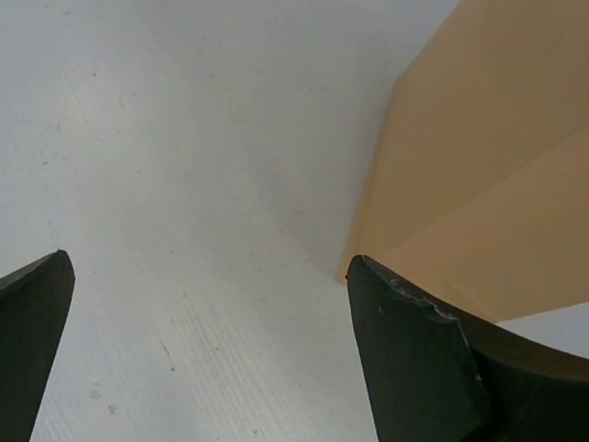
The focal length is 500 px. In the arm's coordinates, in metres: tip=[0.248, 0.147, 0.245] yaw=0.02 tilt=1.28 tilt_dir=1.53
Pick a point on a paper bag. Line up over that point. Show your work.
Paper bag: pixel (502, 200)
Spot straight below the gripper: (164, 352)
Offset right in the image ≈ 0.140 m
Offset up in the image ≈ 0.050 m
Image right, in the arm's axes = (cos(yaw), sin(yaw)) = (cos(0.02), sin(0.02)) = (1.000, 0.020)
Image up, in the arm's axes = (-sin(yaw), cos(yaw)) = (-0.020, 1.000)
Move = offset right * image right + offset up * image up = 0.140 * (1.000, 0.020) + 0.050 * (-0.020, 1.000) = (0.139, 0.053) m
Goal = tip + move = (0.248, 0.147) + (0.139, 0.053) = (0.387, 0.200) m
Length of the move = sqrt(0.139^2 + 0.053^2) = 0.149 m
Already lined up (within 0.02 m)? 0.149 >= 0.02, so no
